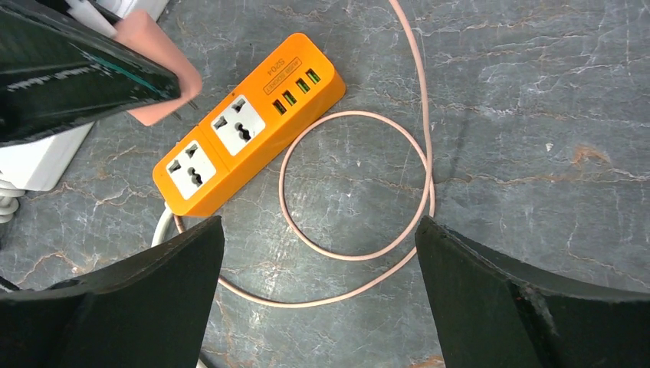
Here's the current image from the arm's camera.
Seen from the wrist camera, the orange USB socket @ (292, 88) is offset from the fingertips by 0.8 inches to the left.
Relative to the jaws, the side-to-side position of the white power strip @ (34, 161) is 10.2 inches to the left.
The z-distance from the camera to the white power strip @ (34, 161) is 11.7 inches.
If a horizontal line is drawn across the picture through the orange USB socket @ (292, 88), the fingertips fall below it.
